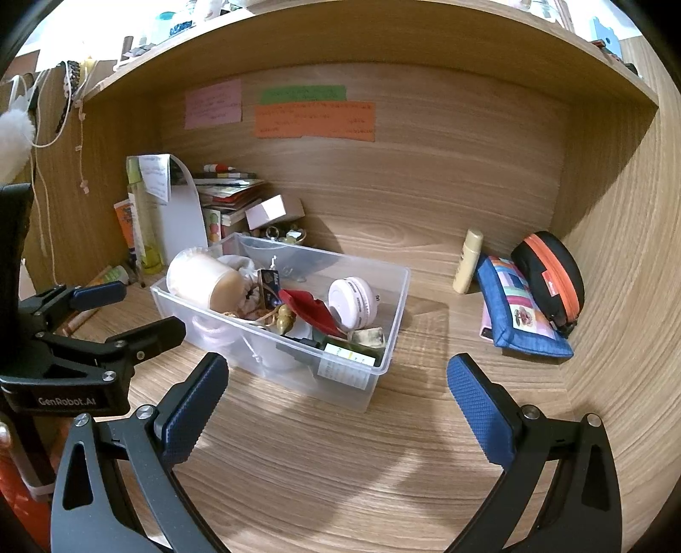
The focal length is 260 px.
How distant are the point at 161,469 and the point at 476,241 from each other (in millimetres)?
396

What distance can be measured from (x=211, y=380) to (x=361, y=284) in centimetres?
21.3

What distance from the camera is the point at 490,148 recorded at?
30.6 cm

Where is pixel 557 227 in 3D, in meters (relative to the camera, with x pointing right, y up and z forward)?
(0.350, 0.087, 0.300)

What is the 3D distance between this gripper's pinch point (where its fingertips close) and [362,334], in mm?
154

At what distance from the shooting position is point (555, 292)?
0.23 metres

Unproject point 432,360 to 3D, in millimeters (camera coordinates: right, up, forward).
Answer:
(109, -89, 275)

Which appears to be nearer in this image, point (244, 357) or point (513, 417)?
point (513, 417)

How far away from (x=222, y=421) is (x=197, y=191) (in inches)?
12.75

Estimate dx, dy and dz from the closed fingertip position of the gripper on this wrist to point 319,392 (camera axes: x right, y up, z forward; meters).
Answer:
(-0.017, -0.063, 0.094)

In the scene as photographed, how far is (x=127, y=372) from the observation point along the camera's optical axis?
0.09m

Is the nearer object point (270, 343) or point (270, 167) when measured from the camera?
point (270, 343)

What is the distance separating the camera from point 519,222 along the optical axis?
0.34 meters

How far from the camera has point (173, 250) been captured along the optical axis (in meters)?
0.41

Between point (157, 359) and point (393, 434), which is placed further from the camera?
point (157, 359)

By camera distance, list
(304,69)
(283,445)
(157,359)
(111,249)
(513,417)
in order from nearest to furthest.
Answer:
(513,417) < (283,445) < (157,359) < (304,69) < (111,249)

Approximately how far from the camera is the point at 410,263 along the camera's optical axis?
1.446ft

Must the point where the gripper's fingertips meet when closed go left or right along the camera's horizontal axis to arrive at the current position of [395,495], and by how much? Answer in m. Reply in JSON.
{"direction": "right", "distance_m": 0.044}

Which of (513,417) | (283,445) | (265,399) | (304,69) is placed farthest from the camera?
(304,69)

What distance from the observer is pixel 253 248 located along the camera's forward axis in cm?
36.1

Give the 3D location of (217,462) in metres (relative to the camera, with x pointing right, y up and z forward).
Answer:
(-0.099, -0.149, 0.164)

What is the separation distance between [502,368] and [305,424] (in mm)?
234

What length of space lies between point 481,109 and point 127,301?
24.60 inches

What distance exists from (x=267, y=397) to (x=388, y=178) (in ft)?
1.13

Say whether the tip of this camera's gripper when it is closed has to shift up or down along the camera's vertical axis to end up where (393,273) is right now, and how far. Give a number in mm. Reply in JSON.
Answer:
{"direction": "up", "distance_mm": 48}

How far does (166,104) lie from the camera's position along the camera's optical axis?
1.251ft

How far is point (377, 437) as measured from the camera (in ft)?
0.65
